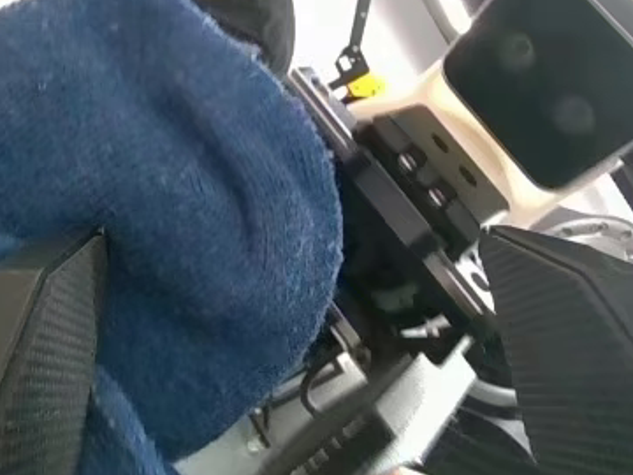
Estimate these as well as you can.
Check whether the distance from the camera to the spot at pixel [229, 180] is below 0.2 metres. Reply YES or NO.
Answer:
YES
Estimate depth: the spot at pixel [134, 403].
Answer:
around 10.3 centimetres
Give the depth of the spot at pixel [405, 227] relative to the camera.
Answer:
around 15.4 centimetres
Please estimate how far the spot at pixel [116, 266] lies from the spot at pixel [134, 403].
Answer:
around 2.1 centimetres
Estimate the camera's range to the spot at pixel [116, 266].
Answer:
around 10.3 centimetres
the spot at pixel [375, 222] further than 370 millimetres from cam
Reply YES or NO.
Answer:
NO
